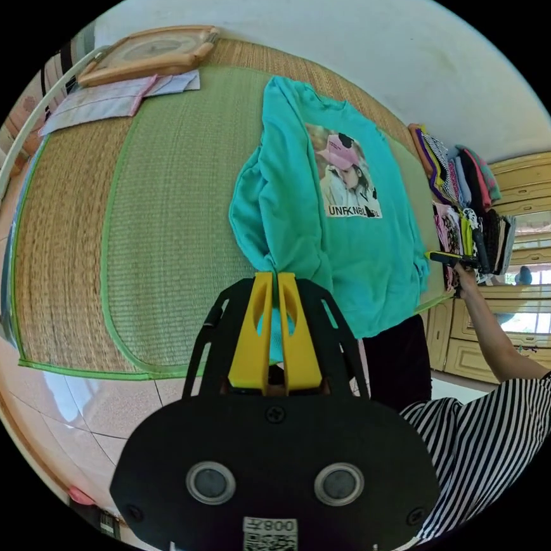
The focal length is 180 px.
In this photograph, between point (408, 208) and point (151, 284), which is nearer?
point (151, 284)

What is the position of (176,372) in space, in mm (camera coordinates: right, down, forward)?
(-173, 168, 255)

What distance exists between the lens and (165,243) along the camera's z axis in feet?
0.86

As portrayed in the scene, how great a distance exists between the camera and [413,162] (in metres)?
0.67

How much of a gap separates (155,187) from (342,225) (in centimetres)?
40.6

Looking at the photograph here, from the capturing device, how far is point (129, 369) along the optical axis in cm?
22.0

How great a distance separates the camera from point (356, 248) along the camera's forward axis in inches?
16.39

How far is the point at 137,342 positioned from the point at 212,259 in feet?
0.64

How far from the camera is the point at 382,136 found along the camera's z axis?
1.663 ft

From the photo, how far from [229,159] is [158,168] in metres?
0.14

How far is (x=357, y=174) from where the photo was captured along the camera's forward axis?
1.447 feet

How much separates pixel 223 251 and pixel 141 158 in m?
0.25

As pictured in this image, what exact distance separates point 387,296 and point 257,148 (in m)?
0.51

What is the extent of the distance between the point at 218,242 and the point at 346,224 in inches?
11.92

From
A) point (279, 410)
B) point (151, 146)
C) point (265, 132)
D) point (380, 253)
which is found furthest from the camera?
point (380, 253)

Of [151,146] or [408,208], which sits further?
[408,208]

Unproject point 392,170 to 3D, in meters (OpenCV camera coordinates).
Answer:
(0.437, -0.400, 0.519)

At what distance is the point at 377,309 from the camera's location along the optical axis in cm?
42.3

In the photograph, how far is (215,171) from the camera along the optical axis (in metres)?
0.30

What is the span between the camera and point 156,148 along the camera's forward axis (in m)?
0.25

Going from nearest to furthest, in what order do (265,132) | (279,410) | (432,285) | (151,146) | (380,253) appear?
(279,410) < (151,146) < (265,132) < (380,253) < (432,285)

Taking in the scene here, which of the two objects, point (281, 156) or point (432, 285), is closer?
point (281, 156)

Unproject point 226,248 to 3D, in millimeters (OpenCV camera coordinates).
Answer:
(-86, -47, 305)
